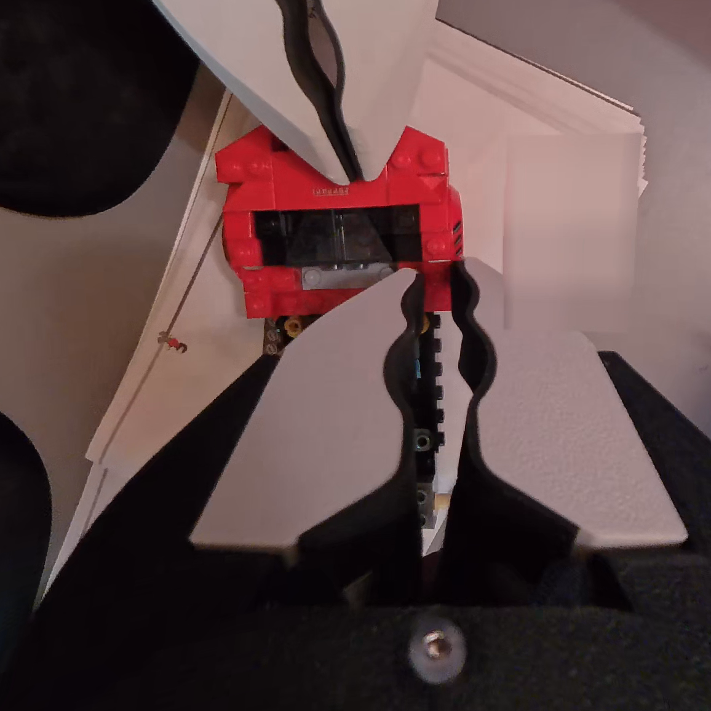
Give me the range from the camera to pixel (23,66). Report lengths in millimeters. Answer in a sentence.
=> Seen from the camera, pixel (23,66) lies at a depth of 165mm.
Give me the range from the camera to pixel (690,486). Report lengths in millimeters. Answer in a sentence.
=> Seen from the camera, pixel (690,486) lies at a depth of 64mm.
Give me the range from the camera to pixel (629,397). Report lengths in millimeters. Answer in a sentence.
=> Seen from the camera, pixel (629,397) lies at a depth of 78mm.
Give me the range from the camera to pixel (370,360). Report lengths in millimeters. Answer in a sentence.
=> Seen from the camera, pixel (370,360) lies at a depth of 94mm.
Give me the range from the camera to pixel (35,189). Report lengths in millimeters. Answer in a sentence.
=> Seen from the camera, pixel (35,189) lies at a depth of 177mm.
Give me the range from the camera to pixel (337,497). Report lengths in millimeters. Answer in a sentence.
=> Seen from the camera, pixel (337,497) lies at a depth of 73mm.
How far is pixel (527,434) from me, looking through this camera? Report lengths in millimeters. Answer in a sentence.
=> Along the camera's viewing axis, pixel (527,434) is 76mm out.
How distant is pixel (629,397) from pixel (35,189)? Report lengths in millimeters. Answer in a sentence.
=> The real-world distance between pixel (35,189) and pixel (629,397) is approximately 188mm.
